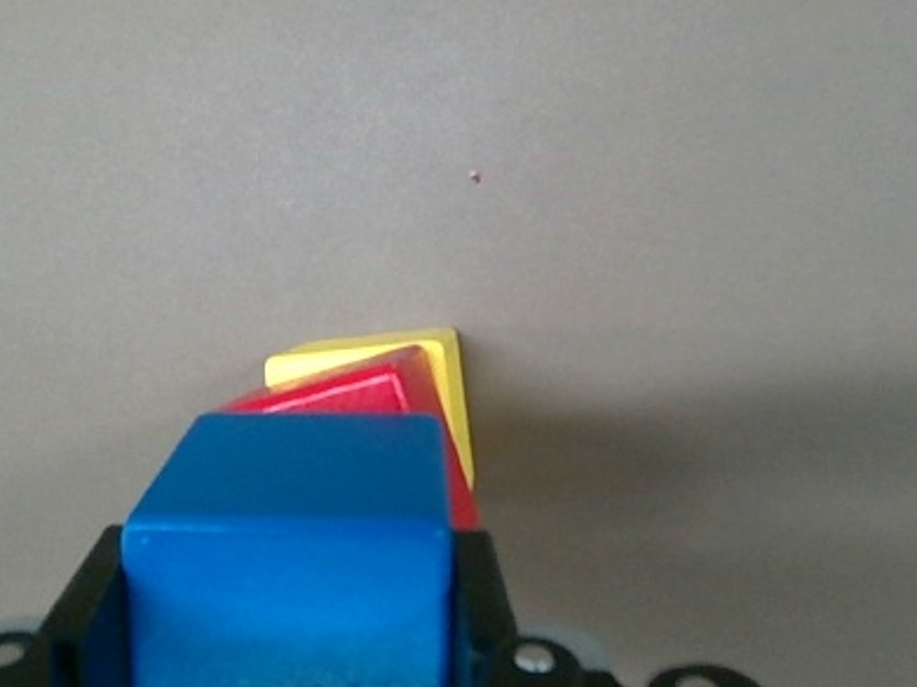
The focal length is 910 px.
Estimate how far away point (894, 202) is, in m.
0.265
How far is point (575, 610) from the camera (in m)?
0.280
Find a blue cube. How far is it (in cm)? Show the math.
Pixel: (287, 622)
Endpoints: (129, 608), (450, 612)
Size in pixels = √((450 - 129)² + (612 - 608)²) = 321 px
Real size ≈ 4.6 cm
Depth = focal length · real size / size in pixels = 910 · 4.6 / 321 = 13.0 cm
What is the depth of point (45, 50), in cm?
31.0
